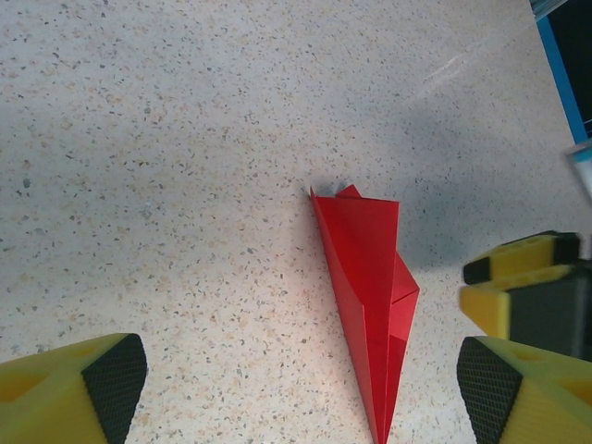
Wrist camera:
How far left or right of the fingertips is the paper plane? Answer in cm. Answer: 4.7 cm right to line up with the paper plane.
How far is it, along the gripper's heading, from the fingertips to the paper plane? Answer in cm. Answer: 13.0 cm or so.
